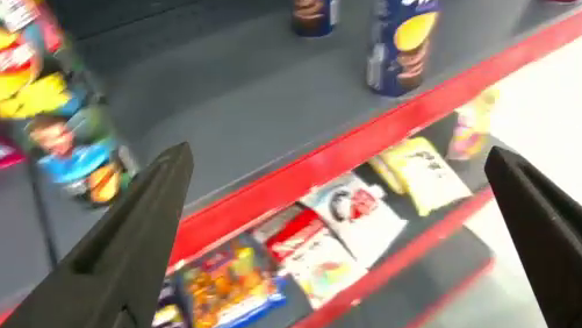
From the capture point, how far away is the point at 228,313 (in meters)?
0.662

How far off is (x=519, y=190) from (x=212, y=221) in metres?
0.289

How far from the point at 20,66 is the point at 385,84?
33.2 centimetres

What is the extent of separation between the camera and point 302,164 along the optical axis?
1.261ft

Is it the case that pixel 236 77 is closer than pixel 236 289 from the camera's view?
Yes

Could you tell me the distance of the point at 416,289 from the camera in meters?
1.148

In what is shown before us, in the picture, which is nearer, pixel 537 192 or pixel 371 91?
pixel 537 192

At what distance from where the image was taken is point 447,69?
17.72 inches

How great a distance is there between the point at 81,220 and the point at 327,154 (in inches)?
9.53

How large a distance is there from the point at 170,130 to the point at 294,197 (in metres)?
0.162

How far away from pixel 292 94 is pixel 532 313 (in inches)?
46.84

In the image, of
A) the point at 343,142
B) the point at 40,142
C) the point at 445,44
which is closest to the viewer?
the point at 40,142

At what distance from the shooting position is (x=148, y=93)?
49.1 centimetres

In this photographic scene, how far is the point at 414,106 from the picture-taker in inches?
16.94

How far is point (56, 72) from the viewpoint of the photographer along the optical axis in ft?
0.900

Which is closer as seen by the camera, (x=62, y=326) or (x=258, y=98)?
(x=62, y=326)

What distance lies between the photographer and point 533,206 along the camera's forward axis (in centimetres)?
9.7

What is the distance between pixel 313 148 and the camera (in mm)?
393

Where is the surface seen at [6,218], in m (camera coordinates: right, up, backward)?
(-0.269, -0.052, -0.373)

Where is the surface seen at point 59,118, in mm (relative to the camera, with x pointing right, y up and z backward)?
(-171, 34, -292)

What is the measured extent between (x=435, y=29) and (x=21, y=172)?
1.746 feet

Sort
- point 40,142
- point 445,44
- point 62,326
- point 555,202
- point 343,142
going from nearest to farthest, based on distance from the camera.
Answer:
point 62,326, point 555,202, point 40,142, point 343,142, point 445,44

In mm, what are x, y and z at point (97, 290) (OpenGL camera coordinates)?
(-37, -24, -74)
